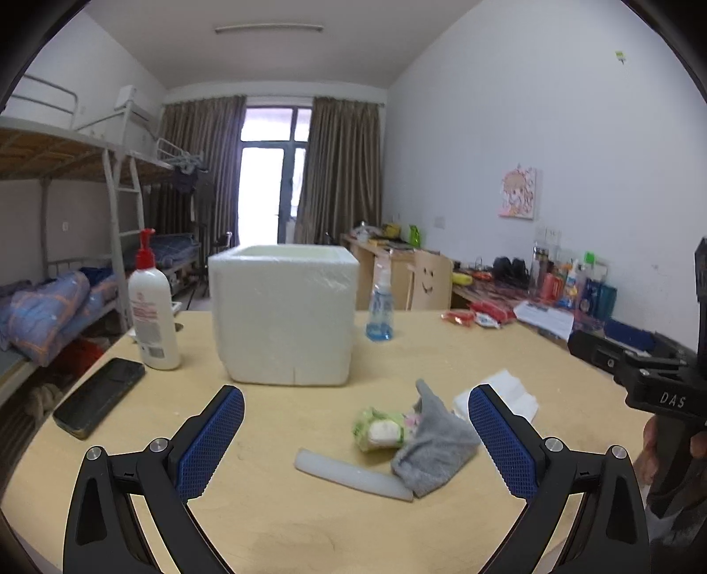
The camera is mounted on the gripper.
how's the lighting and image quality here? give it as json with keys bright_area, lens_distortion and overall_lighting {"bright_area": "the glass door at the back is blown out", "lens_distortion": "wide-angle with dark curved corners", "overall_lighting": "daylight from the door, fairly even on the table"}
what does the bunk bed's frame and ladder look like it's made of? it looks like it's made of painted metal tubing.
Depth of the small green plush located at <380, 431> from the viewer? around 22.0 centimeters
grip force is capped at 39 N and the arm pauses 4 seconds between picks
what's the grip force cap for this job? the grip force is capped at 39 N.
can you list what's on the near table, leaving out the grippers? pump bottle, phone, white box, spray bottle, grey cloth, green plush, pale strip, white tissue, red packets
